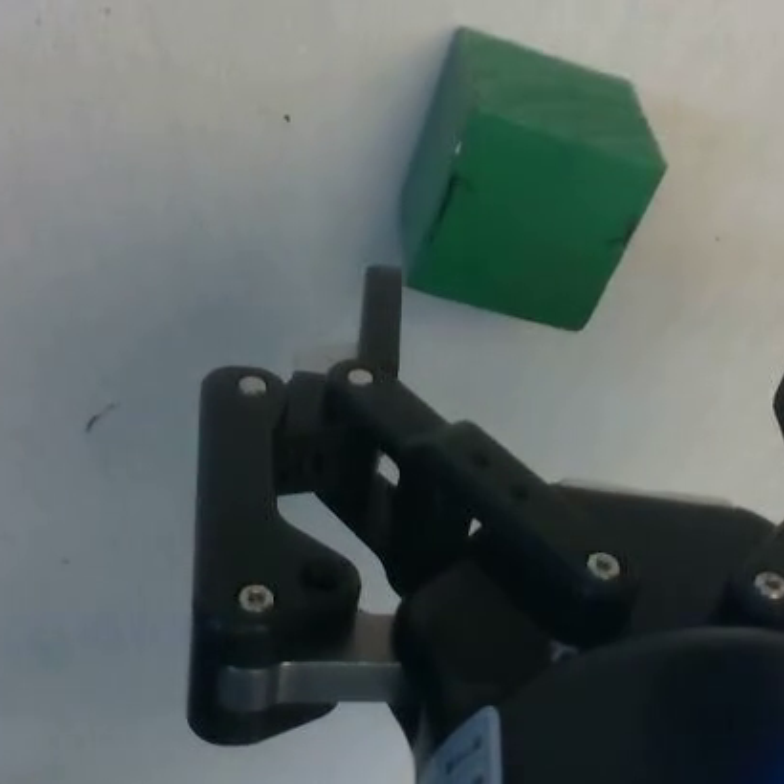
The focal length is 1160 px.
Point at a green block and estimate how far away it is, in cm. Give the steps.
Location: (536, 173)
Edge pixels: (491, 309), (571, 64)
Span in the image = sqrt((571 - 491)**2 + (309 - 64)**2) = 258 px
Real span ~ 6.5 cm
Depth = focal length * real span / span in the image = 1160 * 6.5 / 258 = 29.2 cm
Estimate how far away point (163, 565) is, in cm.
41.7
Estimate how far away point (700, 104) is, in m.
0.312
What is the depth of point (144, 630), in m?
0.440
